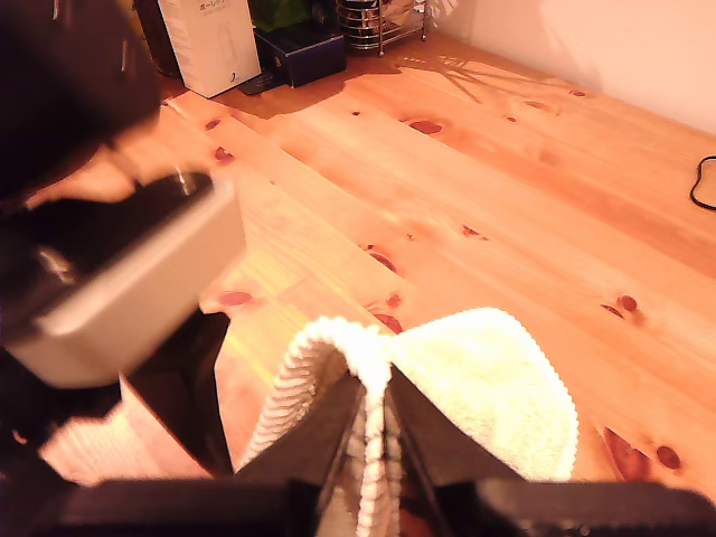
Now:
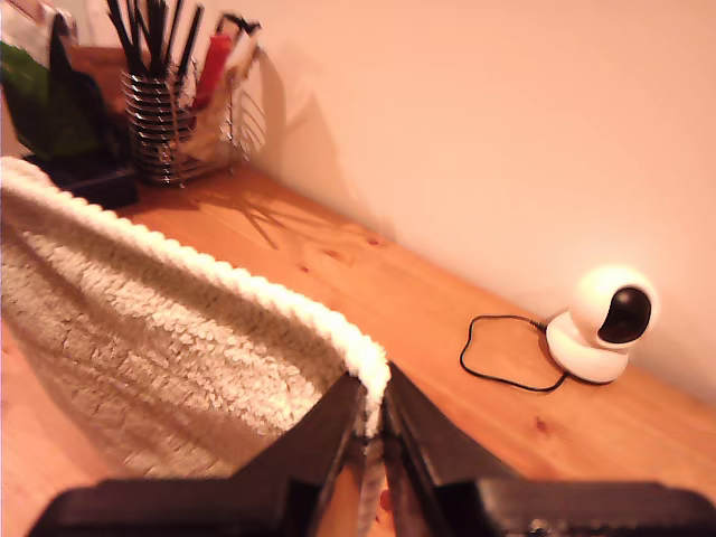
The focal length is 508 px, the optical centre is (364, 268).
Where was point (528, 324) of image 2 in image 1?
out of view
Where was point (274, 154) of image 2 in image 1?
[467, 15]
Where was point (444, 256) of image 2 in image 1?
[662, 103]
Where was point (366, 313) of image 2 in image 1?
[582, 156]
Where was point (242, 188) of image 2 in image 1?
[435, 52]
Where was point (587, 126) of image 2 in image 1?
out of view
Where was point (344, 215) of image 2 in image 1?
[542, 70]
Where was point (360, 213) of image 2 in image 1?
[562, 66]
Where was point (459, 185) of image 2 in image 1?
[689, 16]
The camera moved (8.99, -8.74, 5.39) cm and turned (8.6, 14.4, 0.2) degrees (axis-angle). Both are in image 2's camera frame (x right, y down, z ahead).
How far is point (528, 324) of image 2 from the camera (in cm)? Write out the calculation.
Same point in image 1: out of view, so can't triangulate
Depth by eye ≈ 60.1 cm
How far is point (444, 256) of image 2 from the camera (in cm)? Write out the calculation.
Same point in image 1: (662, 103)
Lens distortion: small
Corrected for the turn = (662, 103) rotated by (-8.6, -14.4, -0.2) degrees = (502, 196)
Parallax in y = 196 − 256 = -60 px
Pixels from centre = 196 − 268 = -72 px
Depth = (focal length × move down − pixels from centre × move ahead) / parallax = (508 × (-8.74) − (-72) × 5.39) / (-60) = (-4439.92 − (-388.08)) / (-60) = -4051.84 / (-60) = 67.5 cm
